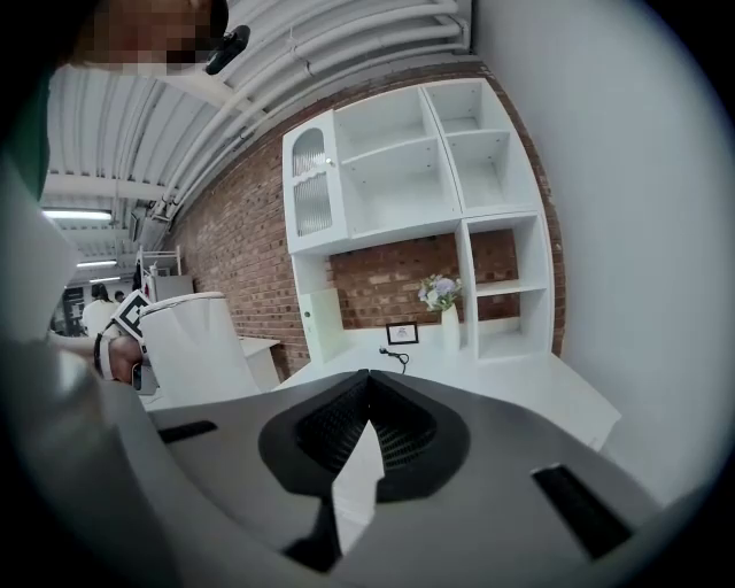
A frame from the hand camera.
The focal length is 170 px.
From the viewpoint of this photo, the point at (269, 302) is 4.2 ft away.
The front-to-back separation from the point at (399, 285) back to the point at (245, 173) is 1.1 ft.
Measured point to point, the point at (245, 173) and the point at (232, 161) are 1.4 ft apart.
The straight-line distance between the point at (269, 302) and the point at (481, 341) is 4.7 ft.
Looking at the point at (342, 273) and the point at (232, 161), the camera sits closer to the point at (342, 273).
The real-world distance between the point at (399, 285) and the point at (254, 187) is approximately 4.9 ft.
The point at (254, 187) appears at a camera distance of 4.1 ft.
